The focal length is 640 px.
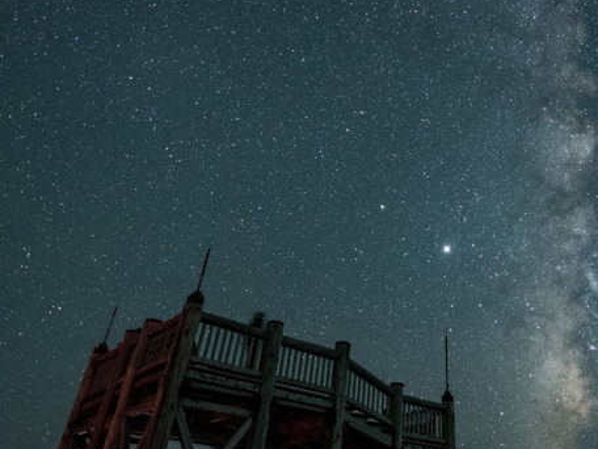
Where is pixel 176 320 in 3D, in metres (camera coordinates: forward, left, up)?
(13.19, 2.25, -1.84)

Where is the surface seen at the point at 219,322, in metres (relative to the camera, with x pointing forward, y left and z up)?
(13.42, 1.48, -1.93)

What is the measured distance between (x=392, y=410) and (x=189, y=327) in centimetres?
615

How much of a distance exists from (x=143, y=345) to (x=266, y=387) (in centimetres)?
266

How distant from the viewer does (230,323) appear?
1353 centimetres

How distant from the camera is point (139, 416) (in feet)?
46.2

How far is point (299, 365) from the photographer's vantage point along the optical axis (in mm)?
14259

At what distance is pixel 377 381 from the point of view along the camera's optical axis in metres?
16.0

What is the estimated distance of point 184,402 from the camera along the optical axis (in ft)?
42.3

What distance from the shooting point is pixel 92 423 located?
1592cm

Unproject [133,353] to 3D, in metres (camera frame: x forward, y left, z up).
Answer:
(14.67, 3.35, -2.70)

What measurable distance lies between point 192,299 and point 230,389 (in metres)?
1.88

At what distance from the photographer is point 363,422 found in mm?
15497

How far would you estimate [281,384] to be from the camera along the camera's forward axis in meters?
13.8

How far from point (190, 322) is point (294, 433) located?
475 centimetres

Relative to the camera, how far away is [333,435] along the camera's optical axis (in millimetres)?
14417
